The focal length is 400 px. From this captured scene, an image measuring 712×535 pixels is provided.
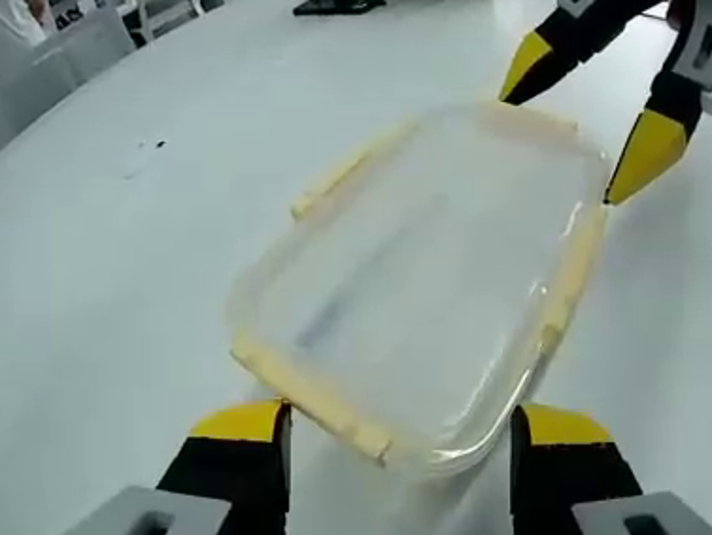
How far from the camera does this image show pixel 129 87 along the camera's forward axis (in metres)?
0.568

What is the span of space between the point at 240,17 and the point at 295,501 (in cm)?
87.7

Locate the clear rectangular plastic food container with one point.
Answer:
(420,275)

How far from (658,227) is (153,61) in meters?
0.841

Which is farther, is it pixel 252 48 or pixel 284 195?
pixel 252 48

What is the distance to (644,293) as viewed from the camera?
18.5 cm

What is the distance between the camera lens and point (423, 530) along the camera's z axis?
142mm

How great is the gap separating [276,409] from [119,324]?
0.194 metres

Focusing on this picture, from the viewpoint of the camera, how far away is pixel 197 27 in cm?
75.5

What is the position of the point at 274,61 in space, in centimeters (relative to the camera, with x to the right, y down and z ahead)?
(-11.6, -27.2, 48.0)

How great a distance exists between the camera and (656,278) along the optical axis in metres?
0.188

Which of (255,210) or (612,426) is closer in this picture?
(612,426)

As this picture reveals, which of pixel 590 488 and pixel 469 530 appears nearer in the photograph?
pixel 590 488

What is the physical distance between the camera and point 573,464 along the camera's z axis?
71 millimetres

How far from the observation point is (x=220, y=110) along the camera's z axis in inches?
16.10

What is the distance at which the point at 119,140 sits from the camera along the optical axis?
0.425 meters

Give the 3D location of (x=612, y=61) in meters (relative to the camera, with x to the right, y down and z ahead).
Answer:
(0.308, -0.244, 0.362)

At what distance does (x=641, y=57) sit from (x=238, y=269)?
1.738 ft

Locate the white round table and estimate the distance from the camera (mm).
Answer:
[89,284], 271 mm
